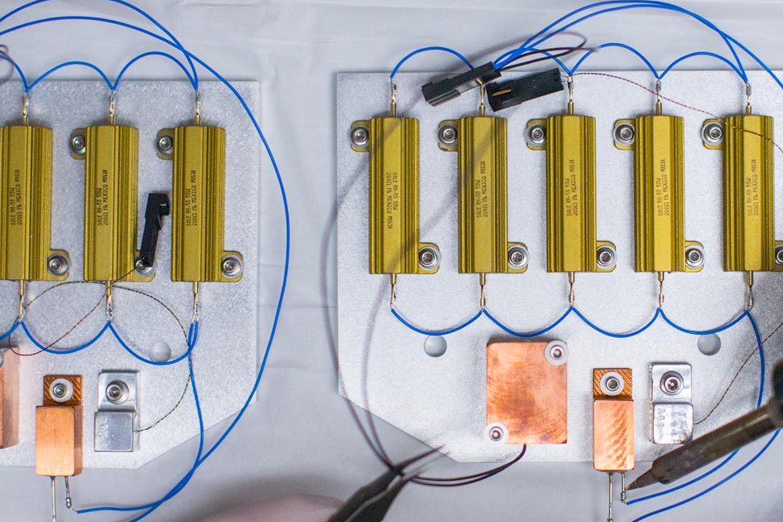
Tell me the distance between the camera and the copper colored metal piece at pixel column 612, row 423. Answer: 28.0cm.
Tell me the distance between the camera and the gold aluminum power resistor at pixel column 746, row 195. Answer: 28.3cm.
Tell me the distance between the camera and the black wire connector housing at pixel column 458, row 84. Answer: 28.3cm.
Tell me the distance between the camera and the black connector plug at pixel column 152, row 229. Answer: 28.4cm.
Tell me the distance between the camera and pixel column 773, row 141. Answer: 28.9cm.
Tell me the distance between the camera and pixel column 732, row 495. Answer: 29.0cm.
